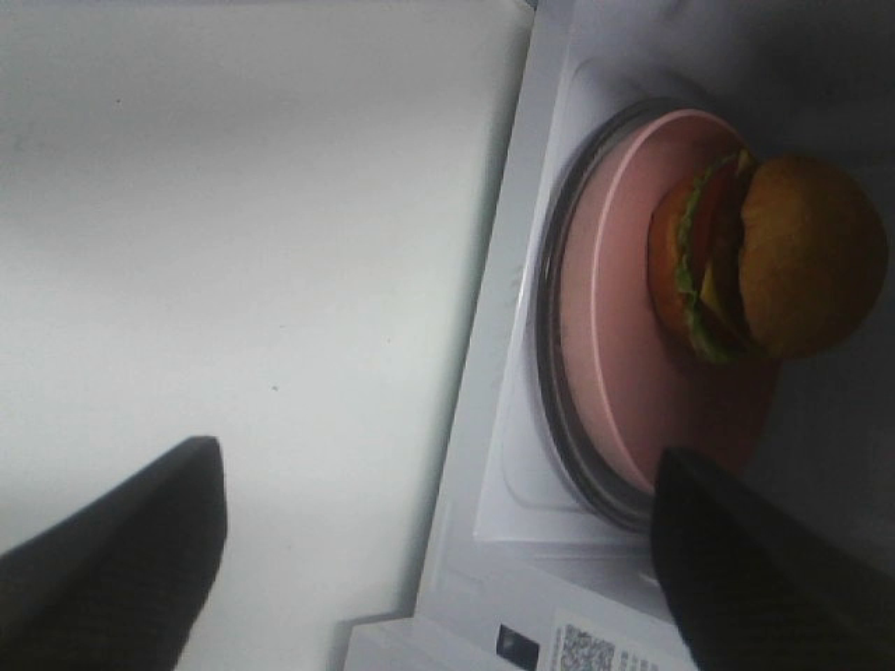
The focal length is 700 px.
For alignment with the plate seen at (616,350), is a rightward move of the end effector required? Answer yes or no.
Yes.
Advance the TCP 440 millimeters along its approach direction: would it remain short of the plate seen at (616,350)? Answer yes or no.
No.
